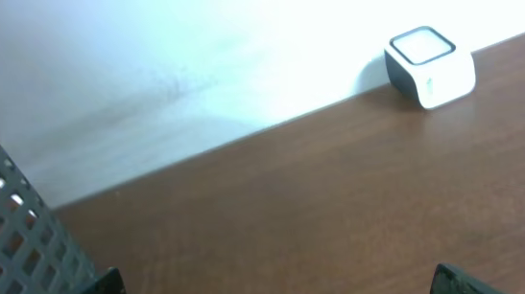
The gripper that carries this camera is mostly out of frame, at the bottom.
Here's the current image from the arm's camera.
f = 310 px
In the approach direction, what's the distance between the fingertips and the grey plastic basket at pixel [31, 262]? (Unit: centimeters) Around 14.1 cm.
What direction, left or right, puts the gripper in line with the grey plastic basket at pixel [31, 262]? Left.
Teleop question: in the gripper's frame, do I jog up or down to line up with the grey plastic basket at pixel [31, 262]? Down.
